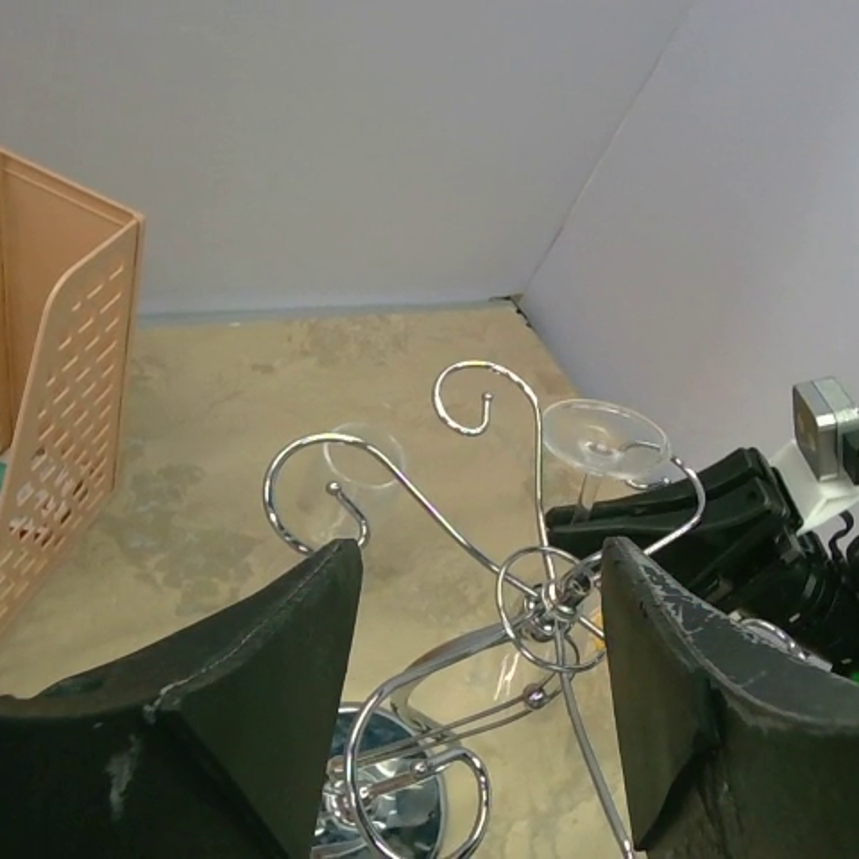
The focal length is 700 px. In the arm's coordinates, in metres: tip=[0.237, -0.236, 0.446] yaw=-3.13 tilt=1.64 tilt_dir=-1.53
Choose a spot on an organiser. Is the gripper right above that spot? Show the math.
Organiser: pixel (38, 255)
Going straight down, the gripper lands: below the picture
Offset right in the picture ≈ -0.219 m
Offset up in the picture ≈ 0.294 m
Picture right, in the arm's axes = (cos(yaw), sin(yaw)) = (cos(-3.13), sin(-3.13)) = (-1.000, -0.012)
Picture up, in the arm's axes = (-sin(yaw), cos(yaw)) = (0.012, -1.000)
Move = offset right * picture right + offset up * picture up = -0.219 * (-1.000, -0.012) + 0.294 * (0.012, -1.000) = (0.223, -0.291) m
Goal = tip + move = (0.237, -0.236) + (0.223, -0.291) = (0.460, -0.527) m
Length of the move = sqrt(0.223^2 + (-0.291)^2) = 0.367 m
Lined up (within 0.02 m)? 0.367 >= 0.02, so no
